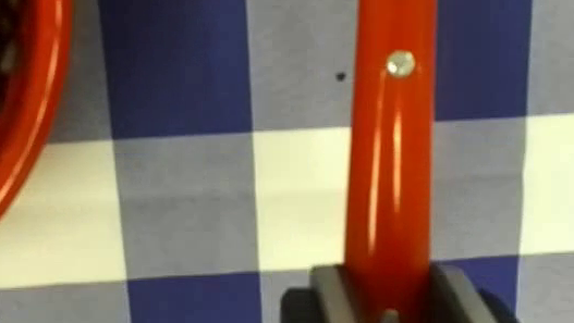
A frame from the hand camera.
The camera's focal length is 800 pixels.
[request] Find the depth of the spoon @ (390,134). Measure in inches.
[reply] 6.1 in
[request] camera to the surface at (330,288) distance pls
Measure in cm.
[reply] 15.8 cm
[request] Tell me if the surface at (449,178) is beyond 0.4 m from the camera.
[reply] no
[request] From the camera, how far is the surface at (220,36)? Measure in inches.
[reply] 8.9 in
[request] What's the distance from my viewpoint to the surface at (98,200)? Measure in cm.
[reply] 23.0 cm
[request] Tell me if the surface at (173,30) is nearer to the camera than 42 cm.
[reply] yes
